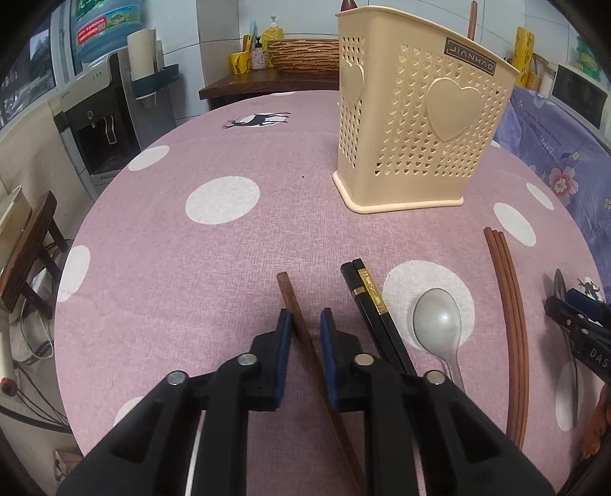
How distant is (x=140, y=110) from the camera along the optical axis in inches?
19.59

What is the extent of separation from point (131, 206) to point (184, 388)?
0.733 feet

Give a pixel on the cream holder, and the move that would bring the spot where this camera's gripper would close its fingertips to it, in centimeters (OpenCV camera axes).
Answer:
(416, 126), offset (7.4, -12.1, -0.4)

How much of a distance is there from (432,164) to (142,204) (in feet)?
0.905

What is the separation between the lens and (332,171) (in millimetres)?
224

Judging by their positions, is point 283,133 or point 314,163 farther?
point 283,133

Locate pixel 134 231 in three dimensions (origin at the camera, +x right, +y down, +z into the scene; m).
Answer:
(-0.160, -0.023, 0.174)

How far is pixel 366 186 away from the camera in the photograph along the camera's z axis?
6.58 inches

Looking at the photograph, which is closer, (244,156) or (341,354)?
(341,354)

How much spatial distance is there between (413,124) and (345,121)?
0.055m

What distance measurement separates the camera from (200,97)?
595 mm

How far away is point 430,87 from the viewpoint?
0.330ft

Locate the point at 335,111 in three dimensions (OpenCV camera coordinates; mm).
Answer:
(50, -250, 348)

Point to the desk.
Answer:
(160, 237)

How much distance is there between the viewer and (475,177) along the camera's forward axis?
24.0 cm

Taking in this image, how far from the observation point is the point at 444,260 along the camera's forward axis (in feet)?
0.513

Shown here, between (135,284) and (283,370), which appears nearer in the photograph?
(283,370)

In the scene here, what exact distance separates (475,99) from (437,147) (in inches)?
2.08

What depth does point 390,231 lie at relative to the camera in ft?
0.571
